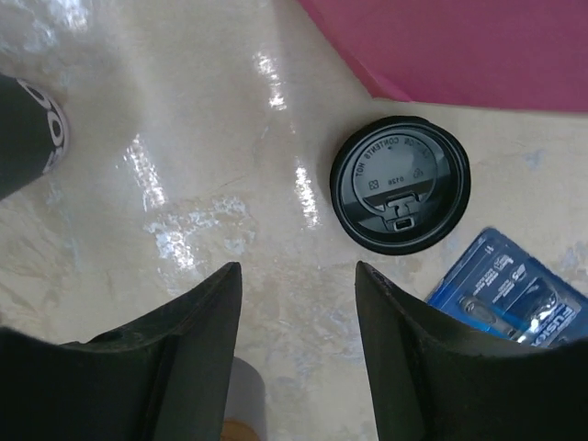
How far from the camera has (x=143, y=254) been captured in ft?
0.889

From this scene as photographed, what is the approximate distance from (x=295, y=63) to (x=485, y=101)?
0.145 m

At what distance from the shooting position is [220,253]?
10.98 inches

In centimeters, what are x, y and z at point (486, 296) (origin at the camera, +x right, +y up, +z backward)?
(16.7, -6.4, -32.5)

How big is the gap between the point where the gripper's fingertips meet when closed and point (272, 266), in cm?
14.2

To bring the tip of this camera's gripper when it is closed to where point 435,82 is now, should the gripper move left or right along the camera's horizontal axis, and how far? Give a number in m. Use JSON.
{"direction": "right", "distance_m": 0.058}

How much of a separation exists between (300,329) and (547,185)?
24.0 cm

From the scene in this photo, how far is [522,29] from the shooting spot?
0.294 ft

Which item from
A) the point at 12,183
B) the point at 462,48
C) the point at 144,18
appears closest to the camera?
the point at 462,48

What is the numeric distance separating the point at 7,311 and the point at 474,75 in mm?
341

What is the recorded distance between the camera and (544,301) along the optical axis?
333 mm

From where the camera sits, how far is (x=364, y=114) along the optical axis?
0.257m

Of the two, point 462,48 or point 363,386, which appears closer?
point 462,48

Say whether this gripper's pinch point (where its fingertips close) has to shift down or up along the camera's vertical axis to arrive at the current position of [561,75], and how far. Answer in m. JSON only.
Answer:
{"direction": "up", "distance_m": 0.056}

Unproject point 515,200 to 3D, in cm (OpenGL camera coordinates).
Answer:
(17.9, 2.1, -29.8)

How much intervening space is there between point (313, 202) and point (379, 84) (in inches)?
3.84

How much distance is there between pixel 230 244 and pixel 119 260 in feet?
0.272

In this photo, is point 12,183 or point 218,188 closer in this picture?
point 12,183

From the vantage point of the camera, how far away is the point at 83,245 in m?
0.263

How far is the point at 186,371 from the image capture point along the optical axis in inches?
2.97

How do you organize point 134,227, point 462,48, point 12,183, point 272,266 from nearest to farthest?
point 462,48
point 12,183
point 134,227
point 272,266

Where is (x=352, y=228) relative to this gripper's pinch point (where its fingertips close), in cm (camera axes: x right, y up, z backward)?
(3.8, 1.6, -10.9)

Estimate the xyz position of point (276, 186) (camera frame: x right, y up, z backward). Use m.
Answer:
(-0.019, 0.029, -0.267)

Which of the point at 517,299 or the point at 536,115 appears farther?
the point at 517,299

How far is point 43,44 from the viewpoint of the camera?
0.712ft

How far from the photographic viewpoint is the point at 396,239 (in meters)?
0.268

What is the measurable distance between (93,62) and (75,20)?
0.024m
